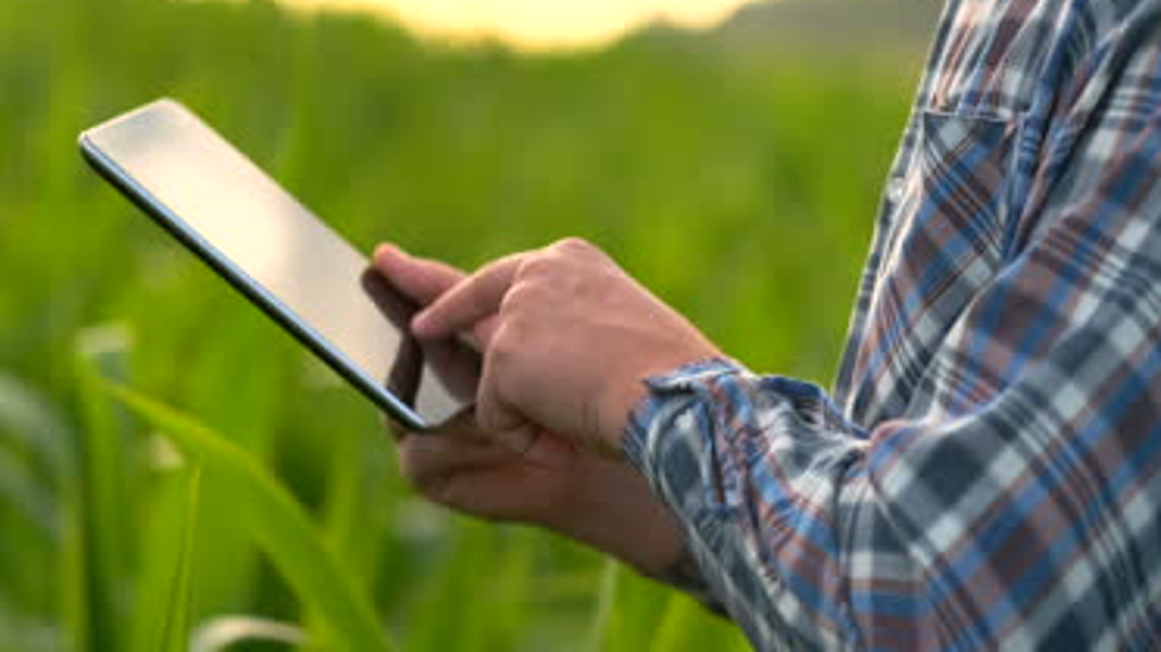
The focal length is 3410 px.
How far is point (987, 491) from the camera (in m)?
1.38
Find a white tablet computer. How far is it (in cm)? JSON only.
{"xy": [273, 254], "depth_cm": 177.5}
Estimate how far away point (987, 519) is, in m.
1.38
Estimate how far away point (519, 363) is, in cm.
157.0
